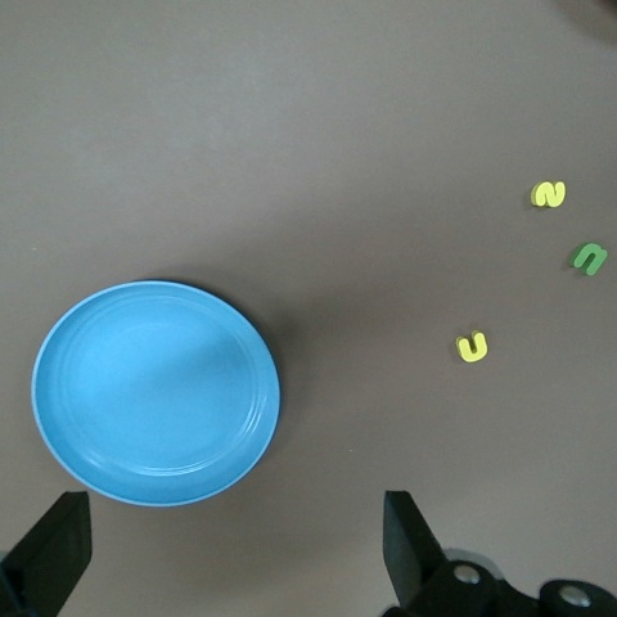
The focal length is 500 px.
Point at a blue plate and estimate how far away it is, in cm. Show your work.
Position in the image: (156, 391)
Edges: (32, 393), (278, 393)
Apparent span = 278 - 32 = 246 px
Physical span ~ 19.5 cm
Depth = focal length * physical span / apparent span = 500 * 19.5 / 246 = 39.6 cm
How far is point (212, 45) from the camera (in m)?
0.361
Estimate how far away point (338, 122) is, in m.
0.381
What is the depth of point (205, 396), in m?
0.422
